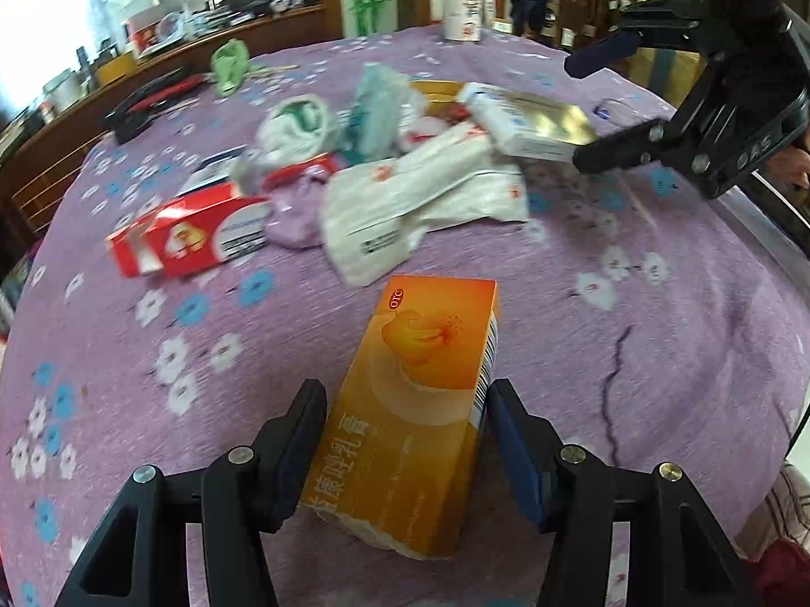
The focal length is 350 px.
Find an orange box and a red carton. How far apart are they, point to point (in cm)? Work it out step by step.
Orange box: at (415, 407), depth ≈ 10.2 cm
Red carton: at (189, 240), depth ≈ 15.5 cm
Gap across the image ≈ 13.2 cm
Depth gap = 15.5 − 10.2 = 5.3 cm
Total distance = √(gap across the image² + depth gap²) = √(13.2² + 5.3²) = 14.2 cm
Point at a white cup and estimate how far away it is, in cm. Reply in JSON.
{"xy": [462, 0], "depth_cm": 46.2}
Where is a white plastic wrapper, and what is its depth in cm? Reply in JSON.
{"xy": [415, 198], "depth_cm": 15.2}
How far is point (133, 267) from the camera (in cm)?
14.7
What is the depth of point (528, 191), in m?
0.22
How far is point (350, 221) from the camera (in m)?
0.15
